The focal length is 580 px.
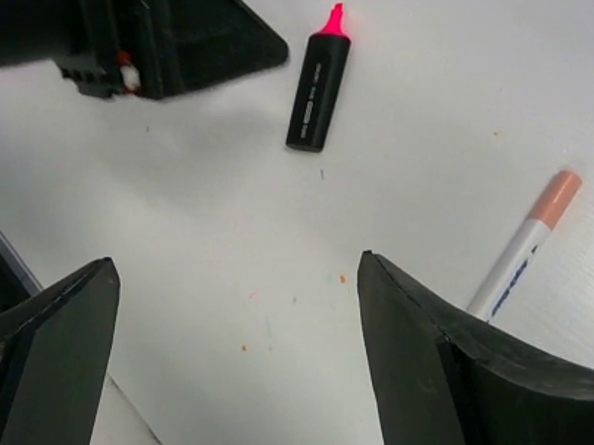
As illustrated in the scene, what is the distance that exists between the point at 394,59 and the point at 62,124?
249 mm

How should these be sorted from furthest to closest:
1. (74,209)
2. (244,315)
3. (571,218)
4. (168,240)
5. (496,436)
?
(74,209), (168,240), (244,315), (571,218), (496,436)

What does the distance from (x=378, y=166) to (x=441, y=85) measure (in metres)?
0.06

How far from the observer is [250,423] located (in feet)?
1.06

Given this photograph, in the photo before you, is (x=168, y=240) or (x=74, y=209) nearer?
(x=168, y=240)

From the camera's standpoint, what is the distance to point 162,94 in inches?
9.72

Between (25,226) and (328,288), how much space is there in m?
0.23

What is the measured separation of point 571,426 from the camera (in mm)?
52

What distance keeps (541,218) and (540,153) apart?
3.9 cm

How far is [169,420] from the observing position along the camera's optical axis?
0.34 meters

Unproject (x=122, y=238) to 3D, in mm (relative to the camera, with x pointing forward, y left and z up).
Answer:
(382, 116, -11)

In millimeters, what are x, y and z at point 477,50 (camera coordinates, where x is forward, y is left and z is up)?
(338, -104, 100)

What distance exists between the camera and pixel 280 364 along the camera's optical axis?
1.073ft

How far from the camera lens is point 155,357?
35.1 cm

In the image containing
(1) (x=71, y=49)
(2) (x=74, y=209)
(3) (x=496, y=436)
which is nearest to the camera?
(3) (x=496, y=436)

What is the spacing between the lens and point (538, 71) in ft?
1.06

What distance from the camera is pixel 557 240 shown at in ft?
0.98

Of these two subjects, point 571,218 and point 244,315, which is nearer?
point 571,218

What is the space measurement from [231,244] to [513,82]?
7.36 inches

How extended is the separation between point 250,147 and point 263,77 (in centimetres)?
5.0

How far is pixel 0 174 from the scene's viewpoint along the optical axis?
433mm

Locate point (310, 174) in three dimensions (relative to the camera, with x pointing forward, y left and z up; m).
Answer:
(0.351, -0.008, 0.029)

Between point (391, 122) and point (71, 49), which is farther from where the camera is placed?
point (391, 122)
